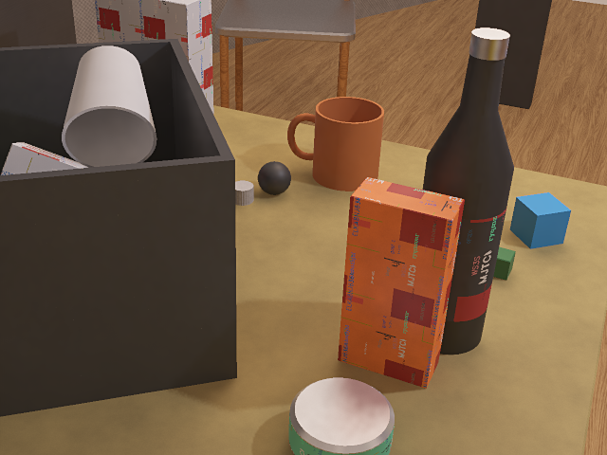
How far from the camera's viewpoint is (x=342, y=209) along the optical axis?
3.253ft

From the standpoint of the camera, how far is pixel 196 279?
65.3cm

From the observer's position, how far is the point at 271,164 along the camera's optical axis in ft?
3.27

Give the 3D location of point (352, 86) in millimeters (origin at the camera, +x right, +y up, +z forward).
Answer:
(205, 591, 3331)

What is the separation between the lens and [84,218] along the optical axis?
59.6 centimetres

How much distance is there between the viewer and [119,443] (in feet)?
2.13

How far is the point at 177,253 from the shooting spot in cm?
63.5

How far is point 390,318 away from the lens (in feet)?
2.28

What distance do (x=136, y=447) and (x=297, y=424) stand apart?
0.440ft

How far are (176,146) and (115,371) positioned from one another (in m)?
0.30

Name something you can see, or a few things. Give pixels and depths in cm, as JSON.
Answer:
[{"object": "cup", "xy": [108, 127], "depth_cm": 79.3}, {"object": "cube", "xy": [540, 220], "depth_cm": 91.0}]

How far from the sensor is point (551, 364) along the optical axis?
75.2 centimetres

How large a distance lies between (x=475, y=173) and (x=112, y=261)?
0.999 feet

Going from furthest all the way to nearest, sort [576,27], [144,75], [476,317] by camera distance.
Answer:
[576,27] > [144,75] > [476,317]

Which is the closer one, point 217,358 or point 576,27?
point 217,358

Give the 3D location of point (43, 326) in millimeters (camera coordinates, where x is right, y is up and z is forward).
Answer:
(-208, -79, 635)

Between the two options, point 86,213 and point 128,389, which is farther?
point 128,389

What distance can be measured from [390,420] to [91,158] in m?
0.38
